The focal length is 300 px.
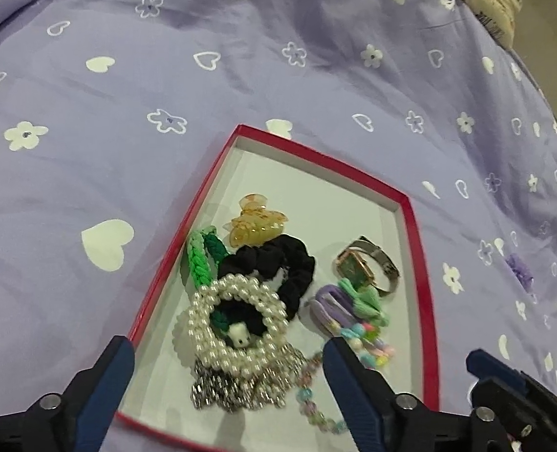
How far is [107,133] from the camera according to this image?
0.778 feet

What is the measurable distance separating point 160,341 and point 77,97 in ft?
0.876

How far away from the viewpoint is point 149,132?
260mm

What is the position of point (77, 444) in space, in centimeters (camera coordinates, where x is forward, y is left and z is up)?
(4.7, 4.8, -5.3)

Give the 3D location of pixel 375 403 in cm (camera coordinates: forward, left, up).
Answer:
(7.2, -3.0, -4.8)

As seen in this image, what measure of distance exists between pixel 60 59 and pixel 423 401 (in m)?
0.527

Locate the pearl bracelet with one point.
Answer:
[238,322]

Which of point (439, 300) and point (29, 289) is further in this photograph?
point (439, 300)

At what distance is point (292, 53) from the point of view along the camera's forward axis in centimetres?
41.9

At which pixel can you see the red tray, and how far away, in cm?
(418, 254), 28.1 cm

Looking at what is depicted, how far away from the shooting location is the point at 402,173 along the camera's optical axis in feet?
1.343

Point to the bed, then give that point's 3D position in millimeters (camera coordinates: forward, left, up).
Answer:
(47, 185), at (181, 174, 37)

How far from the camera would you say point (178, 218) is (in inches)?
8.60

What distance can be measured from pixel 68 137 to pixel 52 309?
16.4 cm

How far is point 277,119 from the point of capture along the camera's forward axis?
376mm

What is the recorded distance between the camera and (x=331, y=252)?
269 mm

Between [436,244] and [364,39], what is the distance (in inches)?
13.67

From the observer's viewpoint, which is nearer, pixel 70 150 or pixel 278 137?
pixel 70 150

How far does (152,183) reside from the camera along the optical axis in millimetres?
227

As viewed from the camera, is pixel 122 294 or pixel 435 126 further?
pixel 435 126
